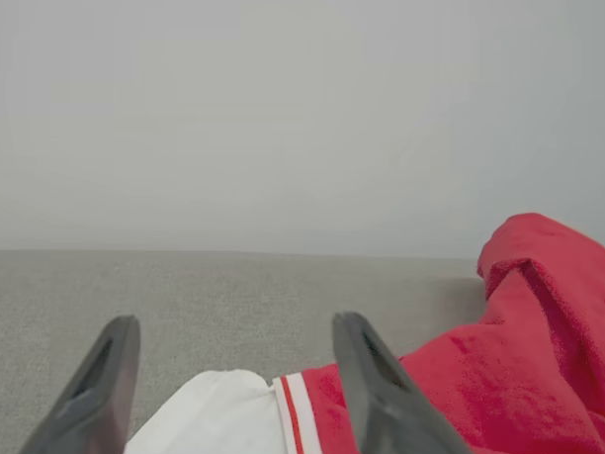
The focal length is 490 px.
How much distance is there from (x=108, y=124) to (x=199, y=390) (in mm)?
382

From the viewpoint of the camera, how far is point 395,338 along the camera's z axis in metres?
0.351

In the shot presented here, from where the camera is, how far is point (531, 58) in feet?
2.083

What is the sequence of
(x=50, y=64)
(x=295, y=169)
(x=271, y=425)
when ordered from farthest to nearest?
(x=295, y=169) > (x=50, y=64) > (x=271, y=425)

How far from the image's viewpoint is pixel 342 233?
26.48 inches

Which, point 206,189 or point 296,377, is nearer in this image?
point 296,377

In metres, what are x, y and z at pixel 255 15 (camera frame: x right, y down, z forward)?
(-0.052, -0.229, 0.538)

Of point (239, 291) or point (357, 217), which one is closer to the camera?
point (239, 291)

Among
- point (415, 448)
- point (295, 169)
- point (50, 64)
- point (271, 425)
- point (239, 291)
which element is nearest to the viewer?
point (415, 448)

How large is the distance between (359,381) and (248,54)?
522mm

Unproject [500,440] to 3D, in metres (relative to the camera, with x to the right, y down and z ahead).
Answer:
(0.103, 0.112, 0.260)

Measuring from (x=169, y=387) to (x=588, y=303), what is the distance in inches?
10.14

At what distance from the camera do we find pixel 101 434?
0.071m

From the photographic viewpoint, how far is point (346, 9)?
559 millimetres

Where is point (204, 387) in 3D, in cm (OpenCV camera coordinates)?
(-5.8, 9.5, 27.8)

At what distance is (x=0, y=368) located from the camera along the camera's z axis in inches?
11.23

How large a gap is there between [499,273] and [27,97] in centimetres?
50.3

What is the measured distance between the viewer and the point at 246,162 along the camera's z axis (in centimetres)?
60.2

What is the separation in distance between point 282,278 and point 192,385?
161mm

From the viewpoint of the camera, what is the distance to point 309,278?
0.429 metres

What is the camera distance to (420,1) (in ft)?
1.889

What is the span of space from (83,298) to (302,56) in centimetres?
36.3

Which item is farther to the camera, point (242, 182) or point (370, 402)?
point (242, 182)
